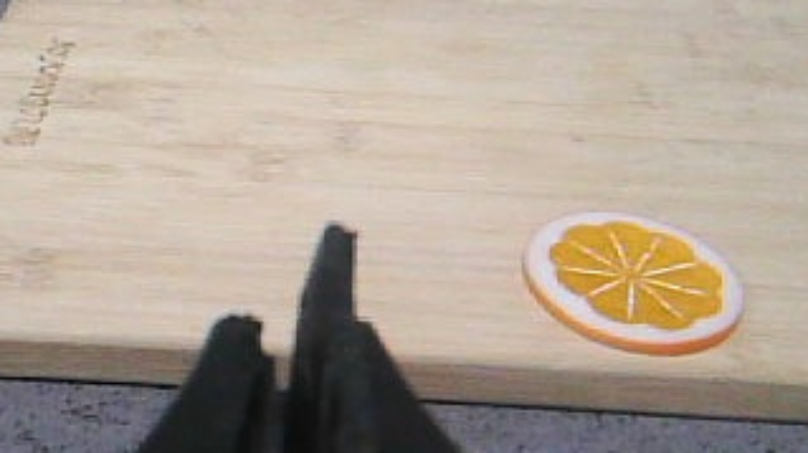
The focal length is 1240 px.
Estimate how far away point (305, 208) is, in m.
0.37
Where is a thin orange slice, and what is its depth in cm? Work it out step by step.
Location: (634, 282)
Endpoints: (527, 247), (740, 318)
Apparent span = √((740 − 527)² + (318 − 247)²) = 225 px
Physical span ≈ 5.9 cm
Distance = focal length × physical span ÷ apparent span = 1240 × 5.9 ÷ 225 = 32.5 cm
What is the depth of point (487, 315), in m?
0.33
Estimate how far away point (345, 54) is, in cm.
45.1
